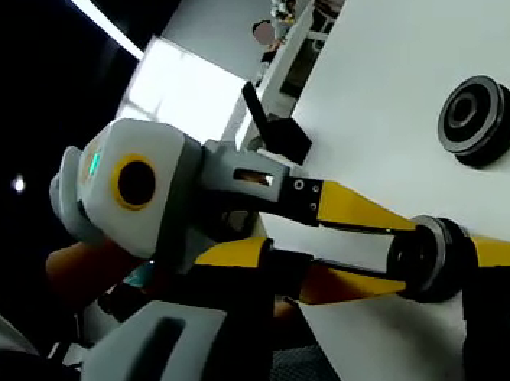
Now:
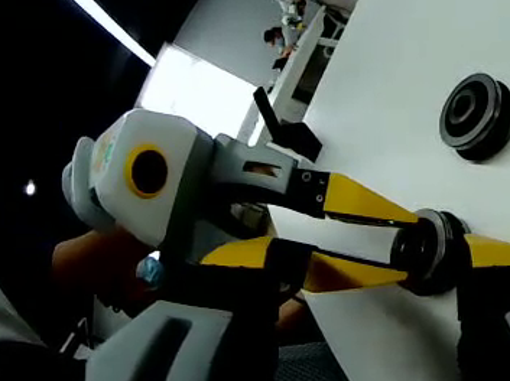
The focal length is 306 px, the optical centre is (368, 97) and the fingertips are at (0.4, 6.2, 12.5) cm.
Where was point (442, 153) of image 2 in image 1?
[441, 157]
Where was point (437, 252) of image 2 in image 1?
[437, 261]
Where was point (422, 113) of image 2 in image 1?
[420, 114]
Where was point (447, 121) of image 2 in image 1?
[445, 125]
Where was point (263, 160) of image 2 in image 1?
[254, 168]
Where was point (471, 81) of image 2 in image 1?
[471, 84]
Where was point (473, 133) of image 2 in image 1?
[474, 139]
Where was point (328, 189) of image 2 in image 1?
[322, 198]
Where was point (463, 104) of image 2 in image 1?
[463, 108]
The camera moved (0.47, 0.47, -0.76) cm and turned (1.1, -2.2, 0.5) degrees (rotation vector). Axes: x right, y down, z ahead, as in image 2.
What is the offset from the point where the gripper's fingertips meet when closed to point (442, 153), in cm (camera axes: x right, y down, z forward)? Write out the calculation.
Same point in image 1: (441, 157)
Lens distortion: small
Without the rotation = (441, 157) rotated by (-1.1, 2.2, -0.5) degrees = (454, 163)
Parallax in x = 454 − 442 = 12 px
Pixels from centre = 454 − 368 = 86 px
Depth = (focal length × move right − pixels from centre × move ahead) / parallax = (306 × 0.47 − 86 × (-0.76)) / 12 = (143.82 − (-65.36)) / 12 = 209.18 / 12 = 17.4 cm
Right of the camera ≈ 4.4 cm
Down from the camera ≈ 3.3 cm
From the fingertips = (right, down, depth) − fingertips = (4.4, 3.3, 17.4) − (0.4, 6.2, 12.5) = (4.0, -2.9, 4.9) cm
If I closed now, would that point be between the fingertips? no
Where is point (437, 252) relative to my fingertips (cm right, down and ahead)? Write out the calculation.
Same point in image 1: (437, 261)
Lens distortion: too large to triangulate
Estimated depth ≈ 11.6 cm
Right of the camera ≈ 3.0 cm
Down from the camera ≈ 6.6 cm
From the fingertips = (right, down, depth) − fingertips = (3.0, 6.6, 11.6) − (0.4, 6.2, 12.5) = (2.6, 0.4, -0.9) cm
If I closed now, would that point be between the fingertips? maybe
